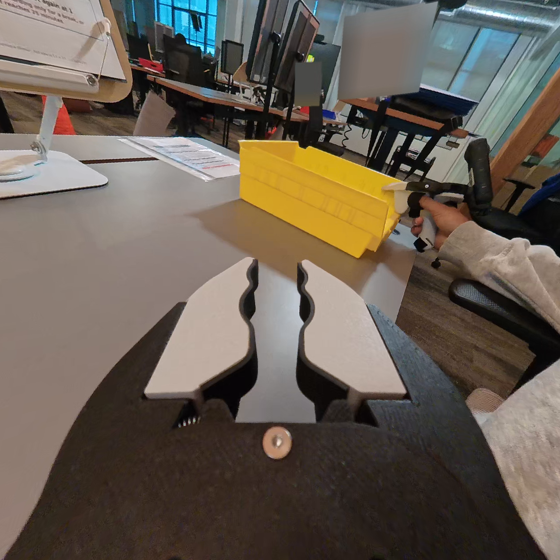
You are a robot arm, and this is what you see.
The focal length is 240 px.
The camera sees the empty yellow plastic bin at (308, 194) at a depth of 39.4 centimeters.
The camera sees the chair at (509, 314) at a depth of 32.8 centimeters.
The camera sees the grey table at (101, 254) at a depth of 27.2 centimeters.
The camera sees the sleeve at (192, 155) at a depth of 63.6 centimeters.
